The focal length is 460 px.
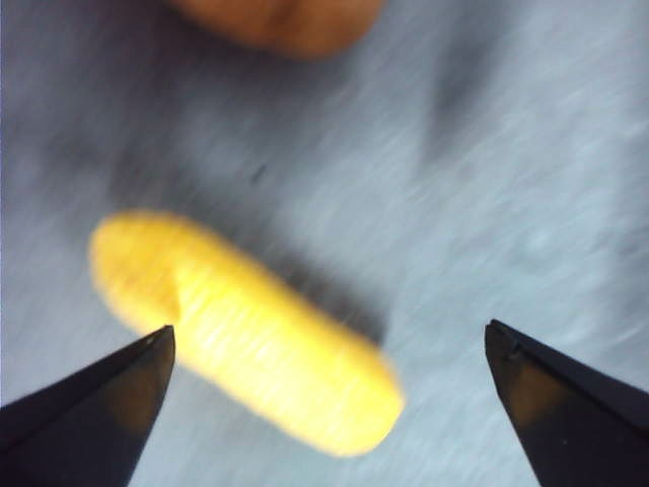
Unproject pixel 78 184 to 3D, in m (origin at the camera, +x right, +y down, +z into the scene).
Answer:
(-0.085, -0.020, 0.155)

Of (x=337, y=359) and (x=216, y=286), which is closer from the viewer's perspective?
(x=216, y=286)

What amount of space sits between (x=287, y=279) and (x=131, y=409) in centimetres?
9.4

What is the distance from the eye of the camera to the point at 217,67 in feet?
0.526

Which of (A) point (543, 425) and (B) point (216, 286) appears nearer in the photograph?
(A) point (543, 425)

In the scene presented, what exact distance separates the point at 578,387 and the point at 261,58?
14.1 cm

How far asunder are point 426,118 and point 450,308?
0.095 m

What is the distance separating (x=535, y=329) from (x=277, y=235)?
163 millimetres

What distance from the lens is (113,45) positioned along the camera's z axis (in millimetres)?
147

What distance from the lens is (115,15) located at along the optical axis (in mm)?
145

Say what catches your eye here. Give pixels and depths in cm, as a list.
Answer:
- potato [278,17]: 12.6 cm

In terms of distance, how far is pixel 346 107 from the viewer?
0.596ft

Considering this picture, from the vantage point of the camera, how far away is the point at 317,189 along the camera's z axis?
0.613ft

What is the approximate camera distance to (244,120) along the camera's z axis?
6.64 inches

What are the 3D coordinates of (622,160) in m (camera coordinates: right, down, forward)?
(0.154, -0.044, 0.246)

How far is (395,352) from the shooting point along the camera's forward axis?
227 mm

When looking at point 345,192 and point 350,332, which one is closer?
point 345,192

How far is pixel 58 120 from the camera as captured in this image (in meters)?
0.147
